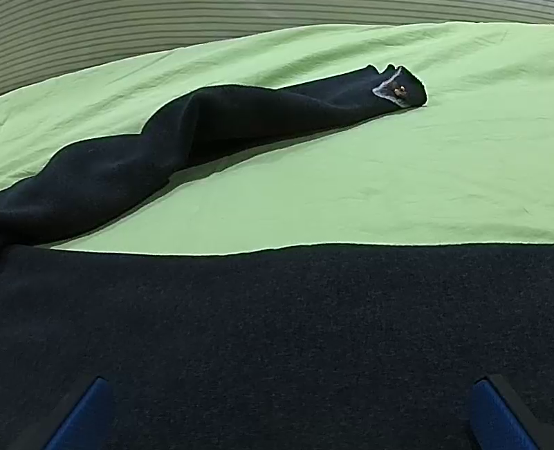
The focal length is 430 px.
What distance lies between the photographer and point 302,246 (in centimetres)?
19.3

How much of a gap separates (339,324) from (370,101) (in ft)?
0.71

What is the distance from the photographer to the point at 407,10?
53.1cm

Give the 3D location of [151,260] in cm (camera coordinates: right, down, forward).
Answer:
(-6.1, 1.7, 20.1)

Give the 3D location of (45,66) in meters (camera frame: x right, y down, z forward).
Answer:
(-0.360, -0.252, 0.565)

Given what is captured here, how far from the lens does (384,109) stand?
31.9 cm

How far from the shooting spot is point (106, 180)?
0.25m

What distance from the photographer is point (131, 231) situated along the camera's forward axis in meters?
0.23

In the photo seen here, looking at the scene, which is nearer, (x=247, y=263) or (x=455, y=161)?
(x=247, y=263)

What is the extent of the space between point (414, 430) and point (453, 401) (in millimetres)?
16

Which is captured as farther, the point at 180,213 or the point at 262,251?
the point at 180,213

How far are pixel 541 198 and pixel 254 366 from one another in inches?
7.25

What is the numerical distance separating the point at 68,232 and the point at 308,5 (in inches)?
17.87

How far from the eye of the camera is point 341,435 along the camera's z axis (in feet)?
0.39

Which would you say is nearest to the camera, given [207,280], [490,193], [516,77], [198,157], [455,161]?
[207,280]

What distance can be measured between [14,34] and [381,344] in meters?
0.69

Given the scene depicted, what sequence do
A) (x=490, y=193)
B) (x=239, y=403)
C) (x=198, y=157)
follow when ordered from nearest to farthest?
(x=239, y=403), (x=490, y=193), (x=198, y=157)

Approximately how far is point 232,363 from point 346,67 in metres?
0.36

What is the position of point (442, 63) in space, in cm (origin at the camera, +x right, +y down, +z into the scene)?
(17.0, -17.2, 40.0)

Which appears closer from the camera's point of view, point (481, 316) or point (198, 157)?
point (481, 316)

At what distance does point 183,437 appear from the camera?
0.12 metres

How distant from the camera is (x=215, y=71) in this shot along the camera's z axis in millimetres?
452

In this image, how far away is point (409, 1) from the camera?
52.5 centimetres
